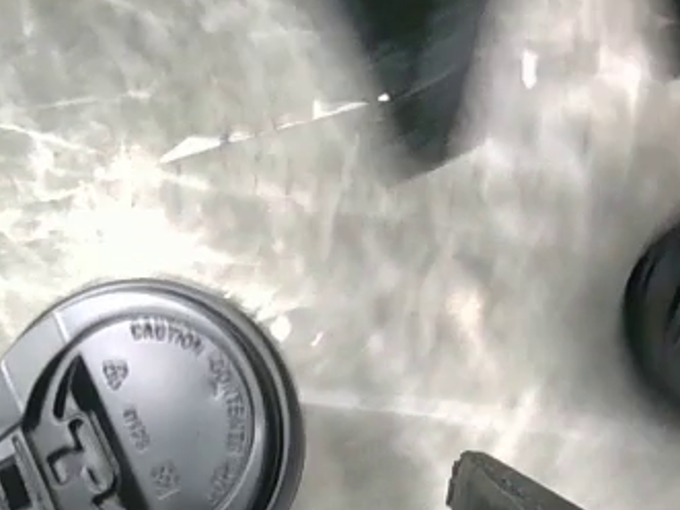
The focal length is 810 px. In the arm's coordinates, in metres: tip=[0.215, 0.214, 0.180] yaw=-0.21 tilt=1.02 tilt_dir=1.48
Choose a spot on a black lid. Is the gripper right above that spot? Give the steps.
Black lid: pixel (140, 418)
Where the gripper would land: (271, 475)
Gap right in the image ~ -0.034 m
Gap up in the image ~ 0.014 m
Image right, in the arm's axes = (cos(yaw), sin(yaw)) = (cos(-0.21), sin(-0.21)) = (0.978, -0.208)
Image up, in the arm's axes = (-sin(yaw), cos(yaw)) = (0.208, 0.978)
Move = gap right * image right + gap up * image up = -0.034 * (0.978, -0.208) + 0.014 * (0.208, 0.978) = (-0.030, 0.021) m
New position = tip + move = (0.215, 0.214) + (-0.030, 0.021) = (0.185, 0.235) m
Length of the move = sqrt((-0.030)**2 + 0.021**2) = 0.037 m
Lined up (within 0.02 m)? 0.037 >= 0.02, so no
